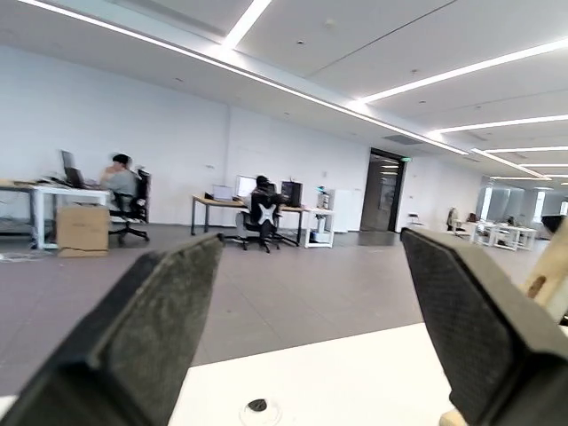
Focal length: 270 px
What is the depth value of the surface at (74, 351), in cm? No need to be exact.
4 cm.
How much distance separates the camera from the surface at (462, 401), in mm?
64 mm.
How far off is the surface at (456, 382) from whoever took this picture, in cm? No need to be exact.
7 cm.
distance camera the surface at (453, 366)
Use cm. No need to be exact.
7 cm.
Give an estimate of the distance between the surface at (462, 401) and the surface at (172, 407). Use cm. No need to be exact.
7 cm.
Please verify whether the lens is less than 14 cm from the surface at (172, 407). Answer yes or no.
Yes.
